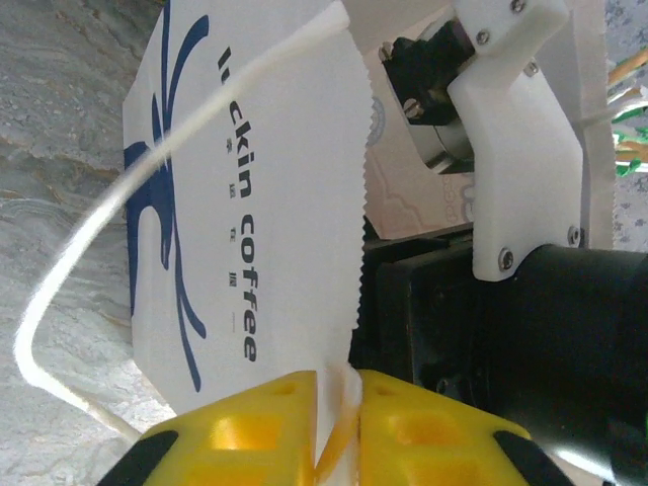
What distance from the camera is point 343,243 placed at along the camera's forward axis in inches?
3.55

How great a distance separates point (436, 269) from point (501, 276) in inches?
0.73

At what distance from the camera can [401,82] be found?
0.379ft

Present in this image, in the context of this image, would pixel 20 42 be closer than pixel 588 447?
No

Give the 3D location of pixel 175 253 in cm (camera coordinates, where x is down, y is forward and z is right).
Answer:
(0.5, 21.0, -8.1)

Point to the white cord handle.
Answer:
(61, 274)

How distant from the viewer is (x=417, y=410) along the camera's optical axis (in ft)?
0.229

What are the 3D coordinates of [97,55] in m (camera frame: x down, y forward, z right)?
(-0.148, 0.308, -0.181)

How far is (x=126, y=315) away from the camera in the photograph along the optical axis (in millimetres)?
320

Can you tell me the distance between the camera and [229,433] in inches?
2.71

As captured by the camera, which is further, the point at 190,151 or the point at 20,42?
the point at 20,42

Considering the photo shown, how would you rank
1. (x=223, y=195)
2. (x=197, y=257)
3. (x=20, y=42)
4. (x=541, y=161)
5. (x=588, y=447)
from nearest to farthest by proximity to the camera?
(x=588, y=447) → (x=541, y=161) → (x=223, y=195) → (x=197, y=257) → (x=20, y=42)

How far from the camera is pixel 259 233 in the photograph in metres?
0.125

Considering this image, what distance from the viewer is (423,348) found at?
0.092 m

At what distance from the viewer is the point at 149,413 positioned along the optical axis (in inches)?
13.00

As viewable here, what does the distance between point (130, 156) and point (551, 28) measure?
0.972 feet

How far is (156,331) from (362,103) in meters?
0.228

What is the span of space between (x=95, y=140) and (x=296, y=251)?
27.7 cm
